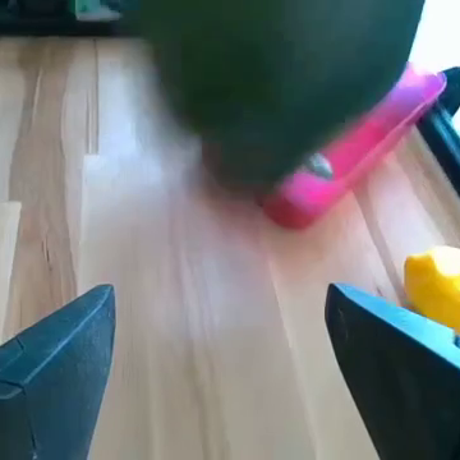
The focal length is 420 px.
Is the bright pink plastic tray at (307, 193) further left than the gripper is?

Nope

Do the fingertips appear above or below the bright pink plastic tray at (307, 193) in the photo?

Below

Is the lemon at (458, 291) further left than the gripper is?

Nope

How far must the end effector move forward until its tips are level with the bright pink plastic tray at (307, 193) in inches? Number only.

6.7

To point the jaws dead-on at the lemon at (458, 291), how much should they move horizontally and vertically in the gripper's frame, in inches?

6.0 to the right, 2.6 down

